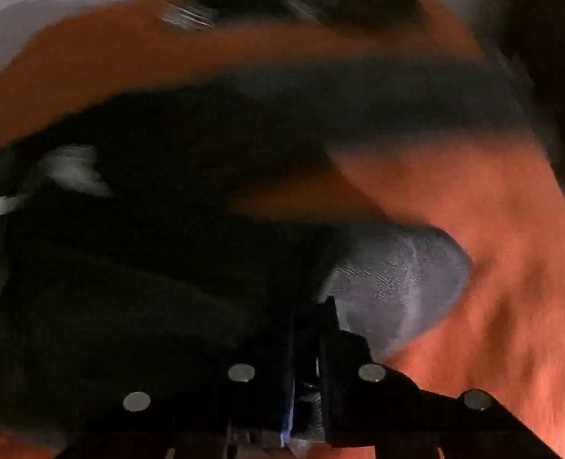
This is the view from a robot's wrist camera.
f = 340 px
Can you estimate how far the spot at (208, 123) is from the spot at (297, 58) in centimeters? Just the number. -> 19.4
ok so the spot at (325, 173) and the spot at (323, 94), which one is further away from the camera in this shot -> spot at (323, 94)
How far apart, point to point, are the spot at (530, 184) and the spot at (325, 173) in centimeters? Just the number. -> 22.5
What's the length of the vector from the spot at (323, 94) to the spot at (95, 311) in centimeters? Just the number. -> 34.8
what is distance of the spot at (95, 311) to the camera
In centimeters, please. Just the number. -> 24.3
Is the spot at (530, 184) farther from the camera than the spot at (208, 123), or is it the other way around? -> spot at (208, 123)
